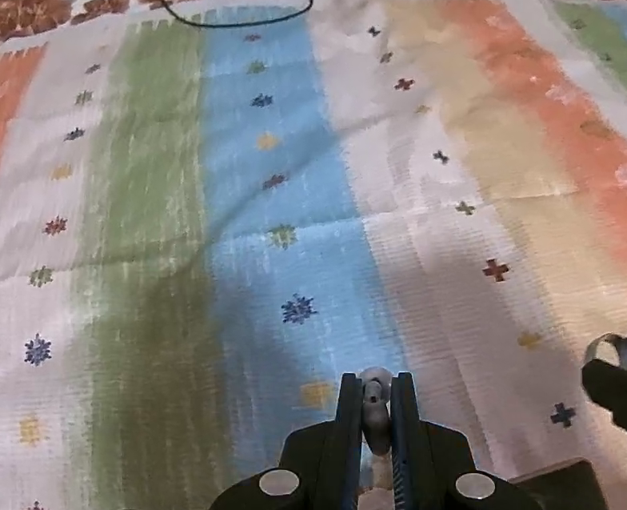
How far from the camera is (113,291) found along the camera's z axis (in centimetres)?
32.8

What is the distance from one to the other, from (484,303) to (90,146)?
368 millimetres

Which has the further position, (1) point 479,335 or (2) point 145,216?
(2) point 145,216

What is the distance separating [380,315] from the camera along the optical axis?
0.313m

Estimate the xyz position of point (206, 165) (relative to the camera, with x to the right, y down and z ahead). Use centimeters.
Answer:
(-9.0, -7.5, 40.3)

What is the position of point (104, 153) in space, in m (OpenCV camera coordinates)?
(-0.192, -0.092, 0.415)

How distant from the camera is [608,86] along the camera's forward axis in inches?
19.64

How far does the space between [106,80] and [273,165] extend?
0.245 meters

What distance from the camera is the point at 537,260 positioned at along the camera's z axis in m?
0.336

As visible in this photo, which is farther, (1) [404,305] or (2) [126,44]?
(2) [126,44]

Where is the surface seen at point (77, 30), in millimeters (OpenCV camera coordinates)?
(-329, -302, 566)

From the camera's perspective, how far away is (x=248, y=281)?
334 millimetres

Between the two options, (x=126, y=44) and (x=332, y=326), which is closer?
(x=332, y=326)

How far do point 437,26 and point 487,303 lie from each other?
1.305 feet

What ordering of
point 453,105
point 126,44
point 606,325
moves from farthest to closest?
point 126,44
point 453,105
point 606,325

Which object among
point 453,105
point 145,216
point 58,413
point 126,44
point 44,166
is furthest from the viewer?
point 126,44

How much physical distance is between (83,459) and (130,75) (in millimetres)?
397

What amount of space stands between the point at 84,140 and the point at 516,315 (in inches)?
15.94

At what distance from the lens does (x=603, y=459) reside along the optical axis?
243 mm

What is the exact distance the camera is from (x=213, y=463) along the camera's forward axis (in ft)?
0.840

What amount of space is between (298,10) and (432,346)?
1.529 feet

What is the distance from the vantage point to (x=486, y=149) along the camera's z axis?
0.409 meters

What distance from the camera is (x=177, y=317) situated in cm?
31.7
